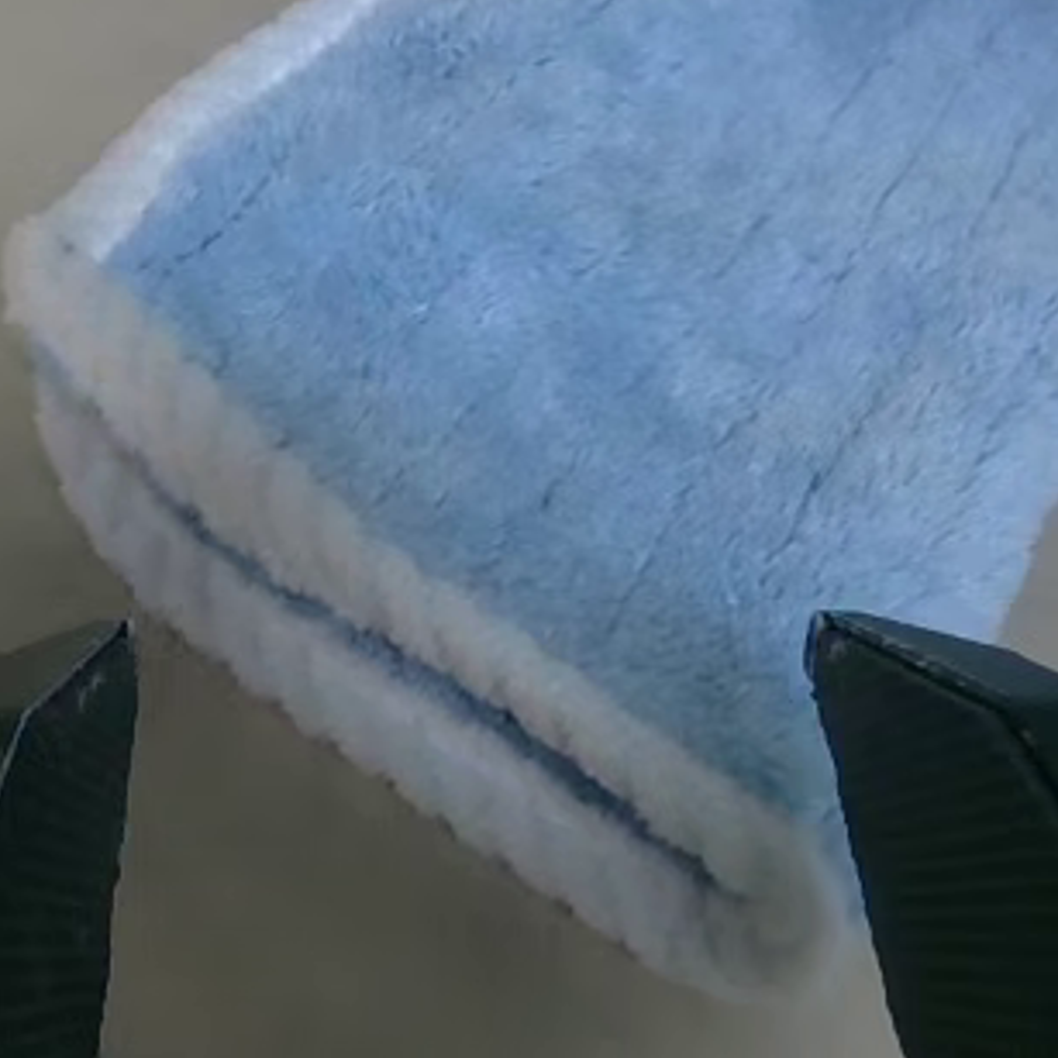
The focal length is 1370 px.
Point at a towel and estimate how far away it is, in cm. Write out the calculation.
Location: (642, 280)
Endpoints: (190, 81), (1054, 504)
Size in pixels = √((1054 - 190)² + (504 - 81)²) = 962 px
Actual size ≈ 10.3 cm
Distance = focal length × actual size / size in pixels = 1370 × 10.3 / 962 = 14.7 cm
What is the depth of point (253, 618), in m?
0.13
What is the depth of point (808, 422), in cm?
13.9
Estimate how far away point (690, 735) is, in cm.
11.6
